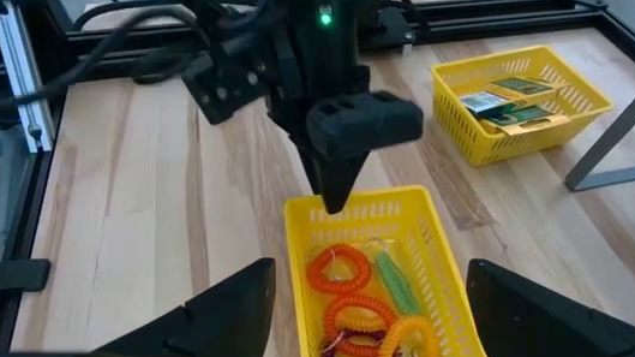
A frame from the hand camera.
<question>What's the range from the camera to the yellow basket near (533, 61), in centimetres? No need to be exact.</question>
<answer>44</answer>
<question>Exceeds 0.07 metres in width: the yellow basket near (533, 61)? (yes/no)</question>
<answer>yes</answer>
